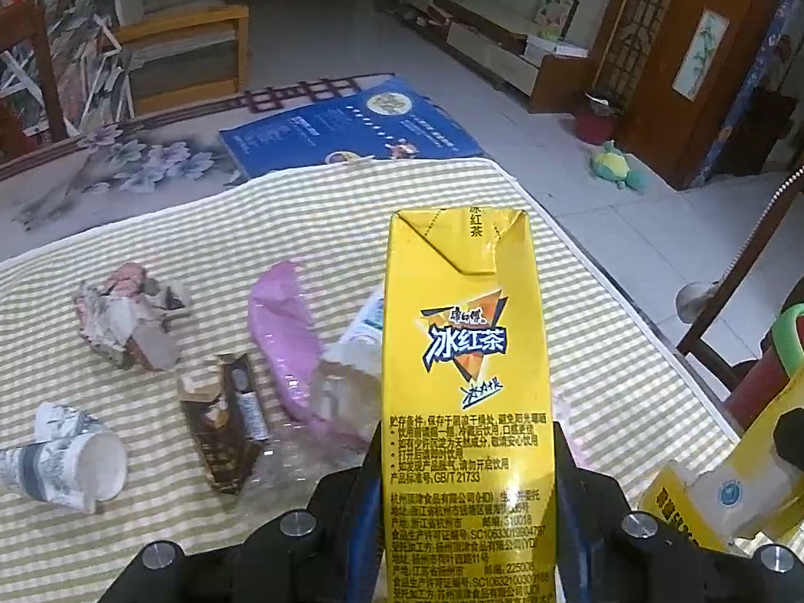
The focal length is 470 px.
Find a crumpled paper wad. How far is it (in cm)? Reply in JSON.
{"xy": [125, 322], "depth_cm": 23.8}
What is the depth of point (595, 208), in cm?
191.6
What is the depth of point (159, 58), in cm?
137.8
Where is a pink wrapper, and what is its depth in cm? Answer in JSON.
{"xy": [289, 342], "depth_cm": 24.4}
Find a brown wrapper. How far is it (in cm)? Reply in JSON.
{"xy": [224, 426], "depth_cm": 24.2}
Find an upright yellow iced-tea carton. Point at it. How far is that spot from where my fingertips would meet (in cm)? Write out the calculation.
Where the fingertips would meet: at (468, 444), depth ≈ 13.1 cm
Upright yellow iced-tea carton: at (469, 457), depth ≈ 9.6 cm
Ahead = object depth - fingertip depth = 9.6 - 13.1 = -3.5 cm
Right of the fingertips ≈ 0.0 cm
Down from the fingertips ≈ -0.6 cm
Straight-line distance = √(ahead² + right² + down²) = √((-3.5)² + 0.0² + (-0.6)²) = 3.6 cm
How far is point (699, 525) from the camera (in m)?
0.153
